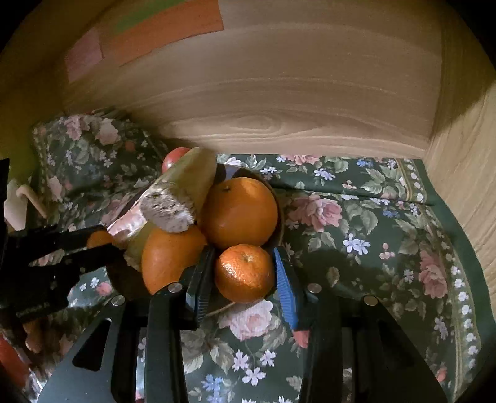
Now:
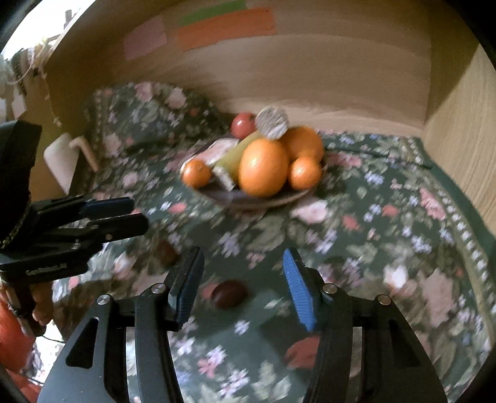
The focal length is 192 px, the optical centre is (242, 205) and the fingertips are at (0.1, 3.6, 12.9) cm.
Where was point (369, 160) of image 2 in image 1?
[353, 207]
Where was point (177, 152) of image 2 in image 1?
[111, 201]
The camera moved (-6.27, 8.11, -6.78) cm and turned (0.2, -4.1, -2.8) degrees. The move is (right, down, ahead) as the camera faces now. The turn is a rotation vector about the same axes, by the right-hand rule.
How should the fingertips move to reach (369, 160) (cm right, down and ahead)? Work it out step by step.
Same point in image 1: (353, 207)
Lens distortion: too large to triangulate
Depth ≈ 24.7 cm
Right of the camera ≈ 20.0 cm
Down from the camera ≈ -7.0 cm
Offset = (right, down, depth) - fingertips = (20.0, -7.0, 24.7) - (0.1, 3.6, 12.9) = (19.9, -10.6, 11.8) cm
If I closed now, would that point be between the fingertips? no
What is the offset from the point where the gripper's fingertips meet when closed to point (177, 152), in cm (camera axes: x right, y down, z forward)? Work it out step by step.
Same point in image 1: (111, 201)
Lens distortion: too large to triangulate
Depth ≈ 32.5 cm
Right of the camera ≈ -11.9 cm
Down from the camera ≈ -9.5 cm
Offset = (right, down, depth) - fingertips = (-11.9, -9.5, 32.5) - (0.1, 3.6, 12.9) = (-12.0, -13.1, 19.6) cm
If I closed now, would that point be between the fingertips? no
